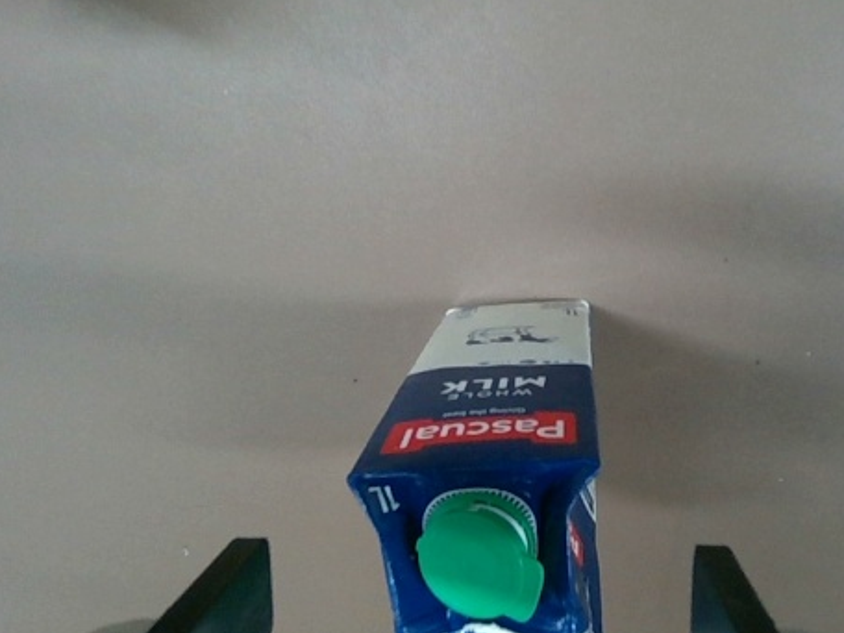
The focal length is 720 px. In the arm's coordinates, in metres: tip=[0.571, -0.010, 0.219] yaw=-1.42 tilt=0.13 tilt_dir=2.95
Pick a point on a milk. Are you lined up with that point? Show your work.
Milk: pixel (484, 502)
Spot straight below the gripper: (488, 551)
Error right in the image ≈ -0.002 m
Error up in the image ≈ 0.009 m
Image right, in the arm's axes = (cos(yaw), sin(yaw)) = (cos(-1.42), sin(-1.42)) = (0.150, -0.989)
Image up, in the arm's axes = (-sin(yaw), cos(yaw)) = (0.989, 0.150)
Move = error right · image right + error up · image up = -0.002 · (0.150, -0.989) + 0.009 · (0.989, 0.150) = (0.009, 0.003) m
Target = tip + move = (0.571, -0.010) + (0.009, 0.003) = (0.580, -0.007) m
Distance to move = √(0.009² + 0.003²) = 0.009 m
Lined up (within 0.02 m)? 0.009 < 0.02, so yes
